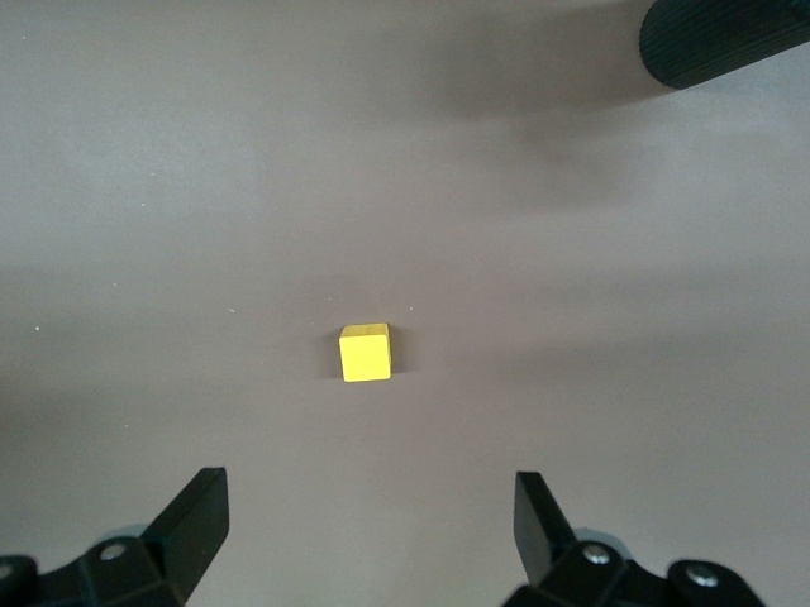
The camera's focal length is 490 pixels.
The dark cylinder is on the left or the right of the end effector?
It's right for the dark cylinder.
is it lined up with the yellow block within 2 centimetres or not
No
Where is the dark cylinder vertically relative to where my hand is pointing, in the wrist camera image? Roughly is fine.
That's 25 centimetres up, gripper frame.
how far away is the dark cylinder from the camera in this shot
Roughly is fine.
40 centimetres, roughly.
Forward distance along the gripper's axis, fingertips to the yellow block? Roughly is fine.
Looks like 34 centimetres.
